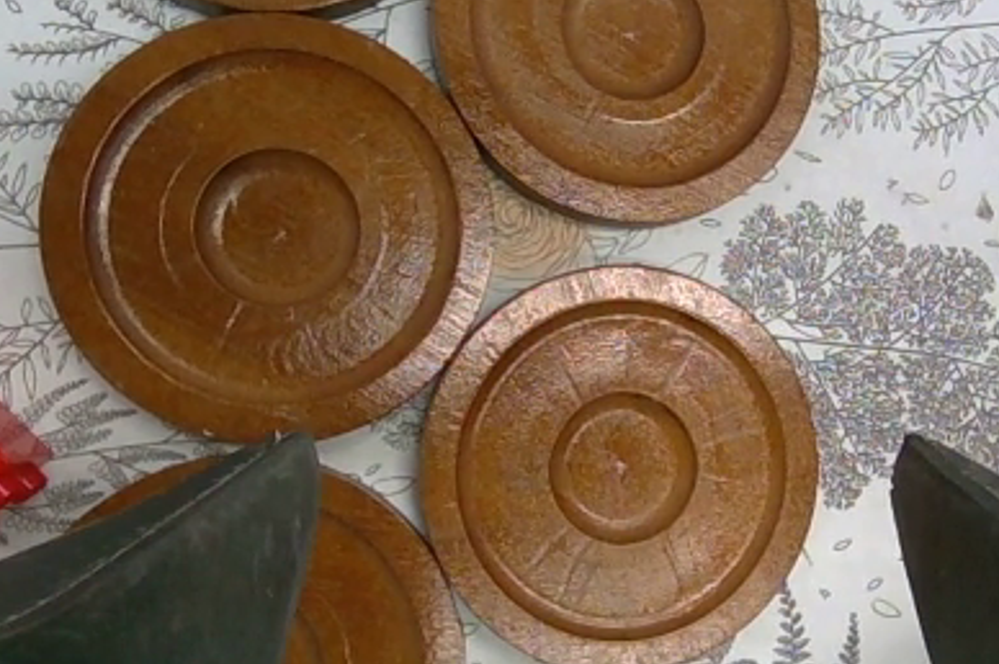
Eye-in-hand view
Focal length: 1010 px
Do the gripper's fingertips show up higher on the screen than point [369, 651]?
yes

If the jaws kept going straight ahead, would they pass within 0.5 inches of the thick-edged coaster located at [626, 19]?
no

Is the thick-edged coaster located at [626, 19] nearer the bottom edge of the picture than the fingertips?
no

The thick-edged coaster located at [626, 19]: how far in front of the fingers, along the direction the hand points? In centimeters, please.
16.6 centimeters

